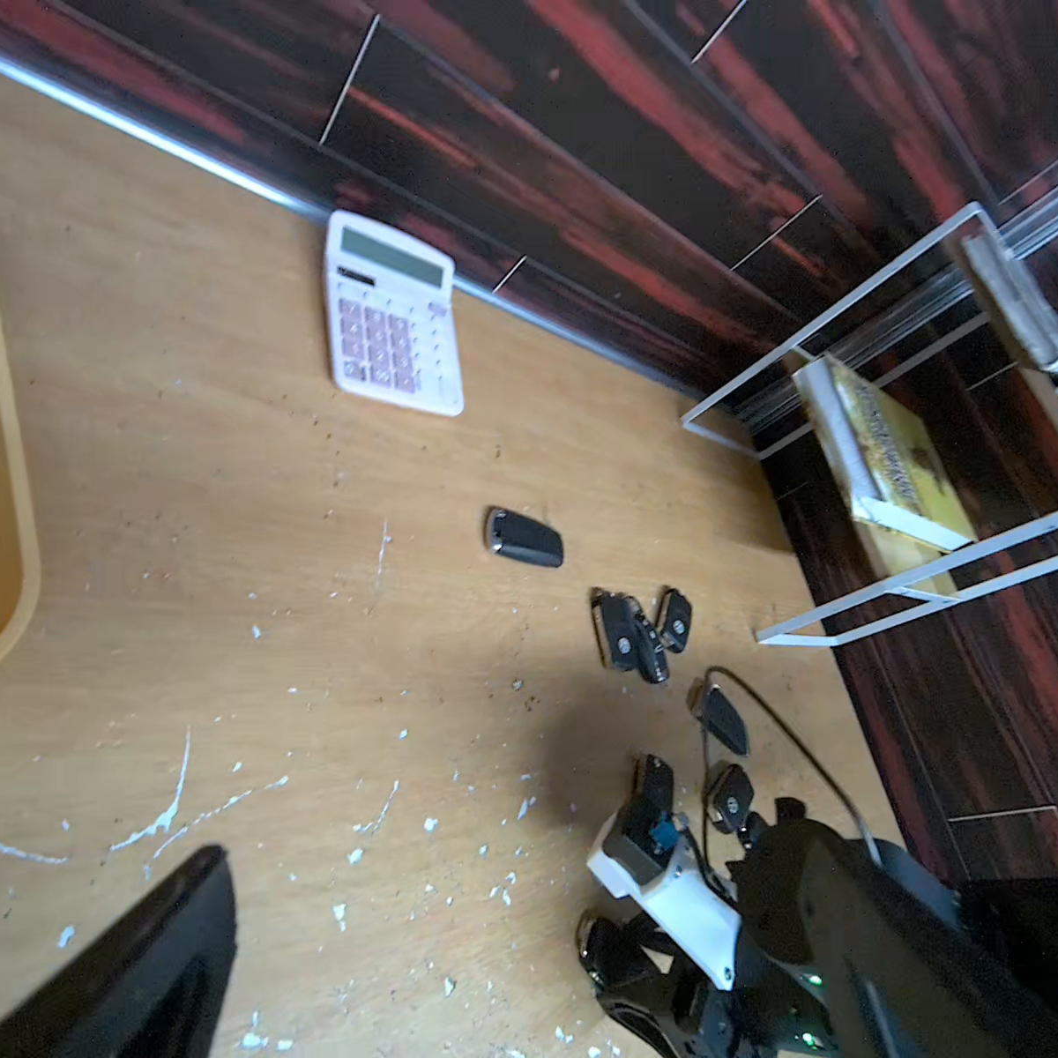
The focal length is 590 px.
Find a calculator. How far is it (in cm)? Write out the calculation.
Position in the image: (389, 273)
Endpoints: (386, 225), (399, 405)
Size in pixels = √((399 − 386)² + (405 − 225)²) = 180 px
Actual size ≈ 15.2 cm
Depth = focal length × actual size / size in pixels = 590 × 15.2 / 180 = 49.8 cm
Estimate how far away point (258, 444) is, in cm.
40.2
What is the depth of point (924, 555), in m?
0.634
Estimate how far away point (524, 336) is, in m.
0.660
